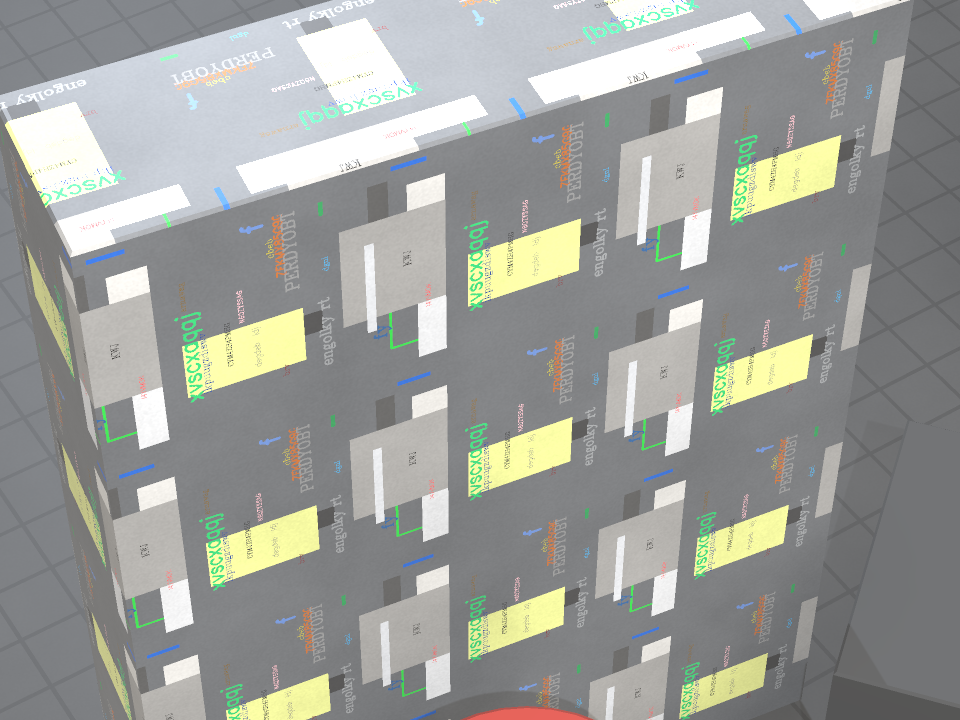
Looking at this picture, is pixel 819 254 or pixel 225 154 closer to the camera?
pixel 225 154

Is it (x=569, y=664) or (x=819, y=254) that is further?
(x=569, y=664)

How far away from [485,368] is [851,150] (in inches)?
4.12

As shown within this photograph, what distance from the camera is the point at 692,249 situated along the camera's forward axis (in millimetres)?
633

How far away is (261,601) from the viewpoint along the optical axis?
0.656 metres

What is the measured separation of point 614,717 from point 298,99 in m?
0.266

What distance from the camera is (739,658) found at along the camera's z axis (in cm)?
77.8

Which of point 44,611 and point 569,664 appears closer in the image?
point 569,664

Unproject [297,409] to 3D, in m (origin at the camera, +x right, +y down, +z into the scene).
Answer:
(-0.043, 0.012, 0.611)

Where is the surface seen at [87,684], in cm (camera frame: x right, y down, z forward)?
(-12.4, 10.3, 81.5)

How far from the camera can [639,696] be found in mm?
768

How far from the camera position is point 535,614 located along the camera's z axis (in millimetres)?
714

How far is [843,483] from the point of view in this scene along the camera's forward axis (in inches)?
34.35

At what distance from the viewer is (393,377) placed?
0.618m

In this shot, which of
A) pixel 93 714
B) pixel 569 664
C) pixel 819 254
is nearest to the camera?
pixel 819 254

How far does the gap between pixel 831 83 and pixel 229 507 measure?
0.177m

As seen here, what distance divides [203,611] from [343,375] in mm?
81

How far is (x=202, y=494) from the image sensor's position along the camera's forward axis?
2.025ft

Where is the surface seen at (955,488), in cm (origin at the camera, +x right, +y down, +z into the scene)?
(14.6, 3.9, 78.9)

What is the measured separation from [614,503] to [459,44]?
15.6cm

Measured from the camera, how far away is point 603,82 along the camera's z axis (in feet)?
1.911

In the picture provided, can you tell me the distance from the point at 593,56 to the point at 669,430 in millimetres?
130

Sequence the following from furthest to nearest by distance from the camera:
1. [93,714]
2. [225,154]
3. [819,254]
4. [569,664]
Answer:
[93,714]
[569,664]
[819,254]
[225,154]
